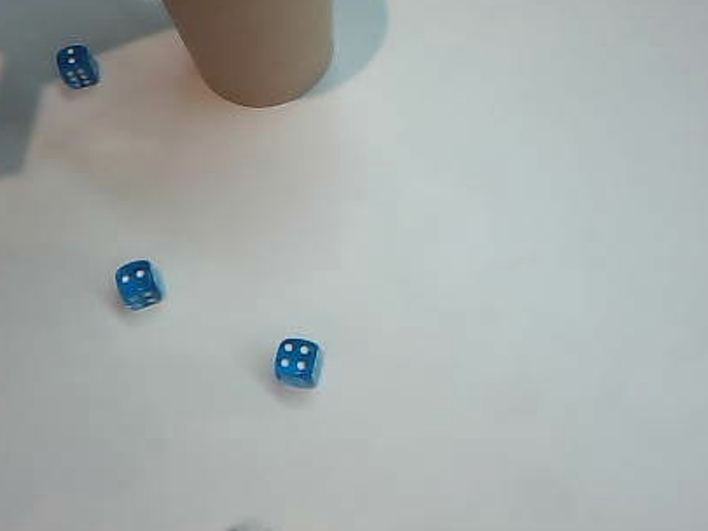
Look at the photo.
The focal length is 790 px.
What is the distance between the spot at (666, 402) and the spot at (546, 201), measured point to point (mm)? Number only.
72

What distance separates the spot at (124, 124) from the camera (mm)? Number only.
292

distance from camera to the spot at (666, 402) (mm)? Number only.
234

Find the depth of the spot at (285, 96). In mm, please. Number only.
287

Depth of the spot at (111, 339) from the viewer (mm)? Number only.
254

